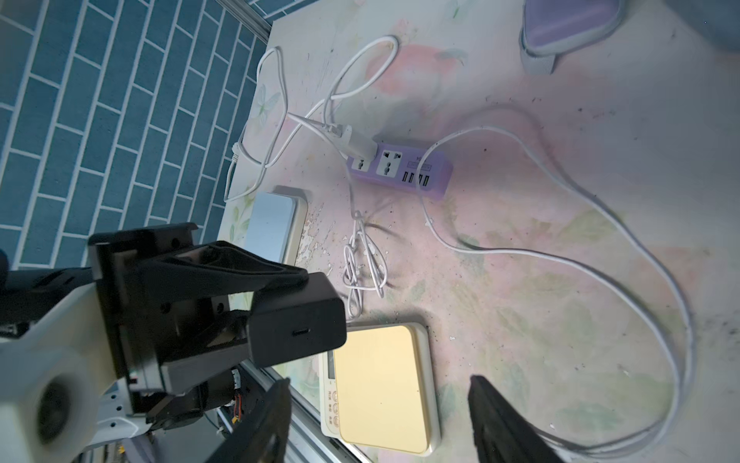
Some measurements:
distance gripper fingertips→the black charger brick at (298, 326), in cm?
5.0 centimetres in a straight line.
